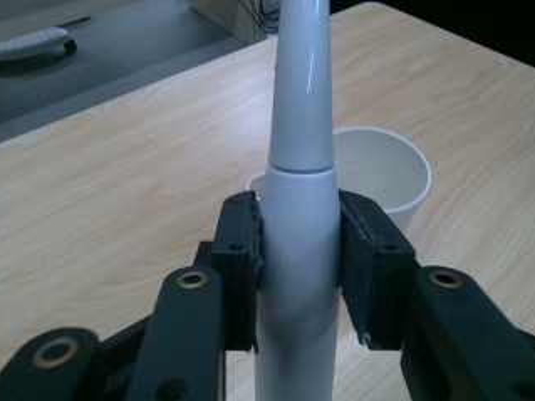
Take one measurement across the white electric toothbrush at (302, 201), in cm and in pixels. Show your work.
True size: about 2.0 cm
Edge pixels: (260, 200), (339, 202)
Size in pixels = sqrt((339 - 260)^2 + (202 - 200)^2) = 79 px
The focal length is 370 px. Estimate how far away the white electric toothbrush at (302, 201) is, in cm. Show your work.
Distance from the camera = focal length * true size / size in pixels = 370 * 2.0 / 79 = 9.4 cm
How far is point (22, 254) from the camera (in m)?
0.309
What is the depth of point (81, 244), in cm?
31.4
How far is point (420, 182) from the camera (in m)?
0.240
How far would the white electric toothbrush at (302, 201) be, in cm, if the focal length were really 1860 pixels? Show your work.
Distance from the camera = focal length * true size / size in pixels = 1860 * 2.0 / 79 = 47.1 cm
